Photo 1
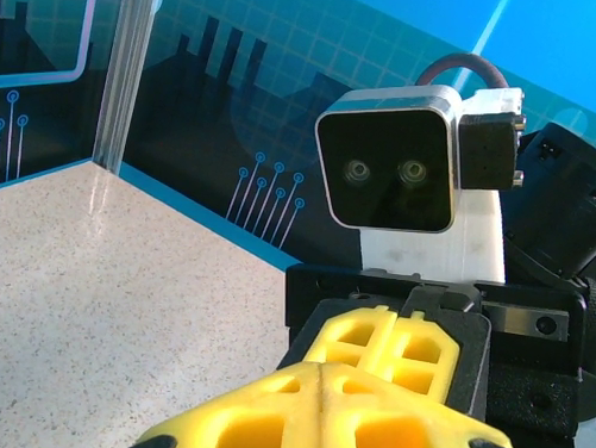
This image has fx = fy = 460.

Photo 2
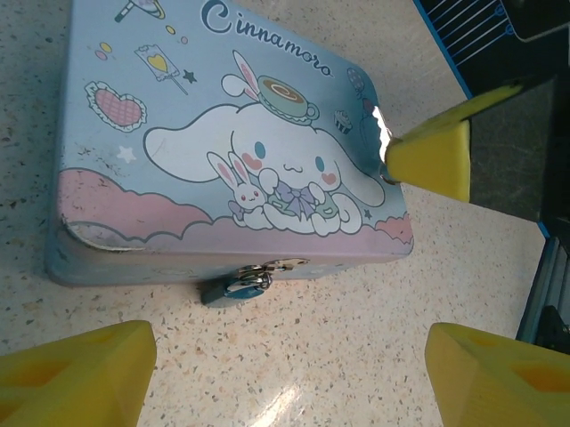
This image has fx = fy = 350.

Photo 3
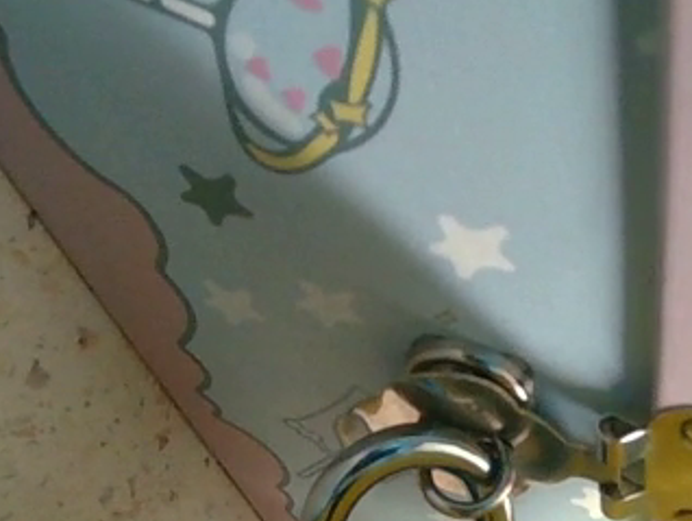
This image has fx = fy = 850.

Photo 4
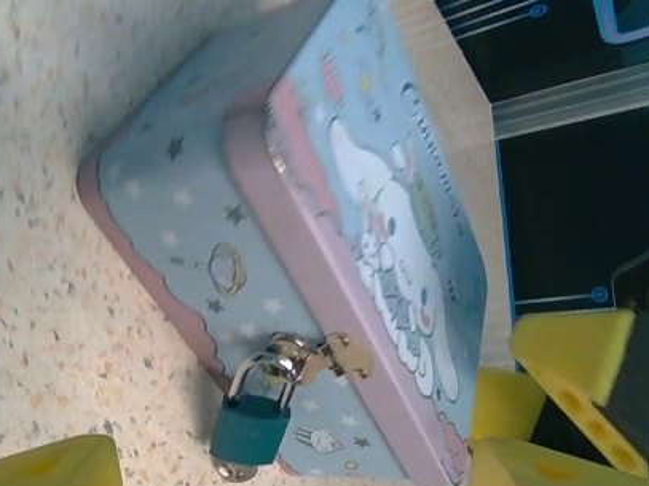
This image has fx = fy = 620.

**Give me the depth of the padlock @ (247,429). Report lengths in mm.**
211

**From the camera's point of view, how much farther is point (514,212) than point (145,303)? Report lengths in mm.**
624

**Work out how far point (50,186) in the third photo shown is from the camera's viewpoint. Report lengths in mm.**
81

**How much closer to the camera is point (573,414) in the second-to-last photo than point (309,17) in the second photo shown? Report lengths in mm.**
288

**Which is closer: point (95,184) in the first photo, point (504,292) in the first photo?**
point (504,292) in the first photo

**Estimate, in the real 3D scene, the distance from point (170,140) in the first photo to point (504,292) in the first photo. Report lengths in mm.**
759

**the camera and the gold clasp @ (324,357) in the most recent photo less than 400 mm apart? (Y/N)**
Y

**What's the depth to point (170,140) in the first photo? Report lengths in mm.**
829

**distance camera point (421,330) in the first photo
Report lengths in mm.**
124

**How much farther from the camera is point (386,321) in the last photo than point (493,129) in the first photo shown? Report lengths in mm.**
74

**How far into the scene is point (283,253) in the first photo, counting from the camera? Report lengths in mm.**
821

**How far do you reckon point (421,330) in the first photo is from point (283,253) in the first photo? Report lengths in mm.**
699

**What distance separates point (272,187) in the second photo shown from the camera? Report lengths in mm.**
146

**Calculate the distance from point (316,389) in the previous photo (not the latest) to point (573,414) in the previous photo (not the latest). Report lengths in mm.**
29

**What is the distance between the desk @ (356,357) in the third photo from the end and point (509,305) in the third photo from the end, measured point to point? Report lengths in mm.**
286

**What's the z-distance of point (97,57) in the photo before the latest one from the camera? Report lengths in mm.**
64

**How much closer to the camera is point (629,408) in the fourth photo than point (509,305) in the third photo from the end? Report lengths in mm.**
215

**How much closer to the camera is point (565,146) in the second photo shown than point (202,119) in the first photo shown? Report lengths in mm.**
648

